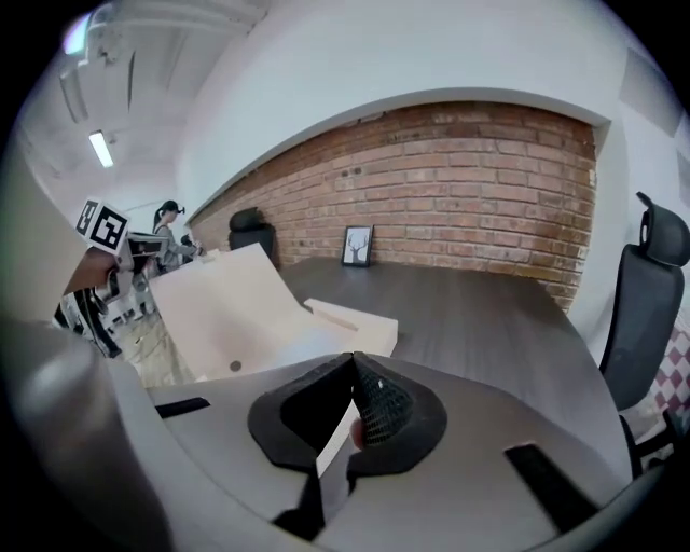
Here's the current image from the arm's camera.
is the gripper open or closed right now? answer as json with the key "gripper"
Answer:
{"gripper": "closed"}
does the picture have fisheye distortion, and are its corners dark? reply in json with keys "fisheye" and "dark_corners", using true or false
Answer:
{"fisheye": true, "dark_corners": true}
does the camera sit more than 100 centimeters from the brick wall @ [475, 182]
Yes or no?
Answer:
No.
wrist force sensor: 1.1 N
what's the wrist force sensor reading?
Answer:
the wrist force sensor reads 1.1 N.
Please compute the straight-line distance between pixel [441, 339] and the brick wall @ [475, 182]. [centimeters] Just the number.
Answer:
57.2
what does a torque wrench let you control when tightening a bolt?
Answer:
how much torque is applied
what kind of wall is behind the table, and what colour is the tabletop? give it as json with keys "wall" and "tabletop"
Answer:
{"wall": "brick", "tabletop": "dark grey-brown"}
